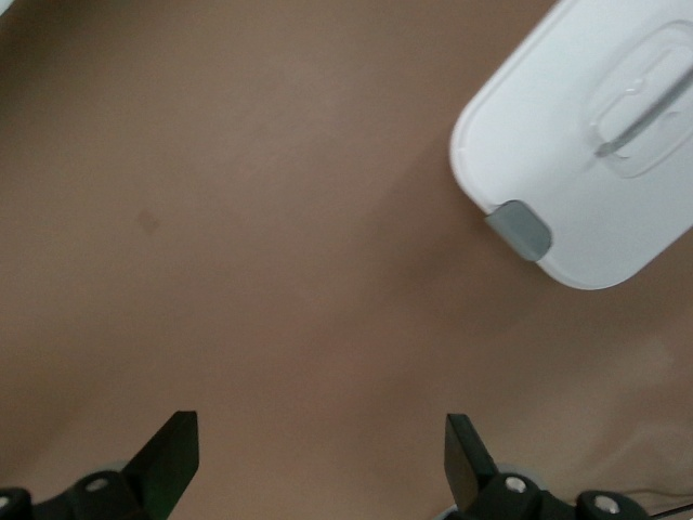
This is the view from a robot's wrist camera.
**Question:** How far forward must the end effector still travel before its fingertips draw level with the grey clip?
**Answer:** 239mm.

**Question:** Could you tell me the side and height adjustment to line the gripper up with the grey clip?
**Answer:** Right: 164mm, up: 82mm.

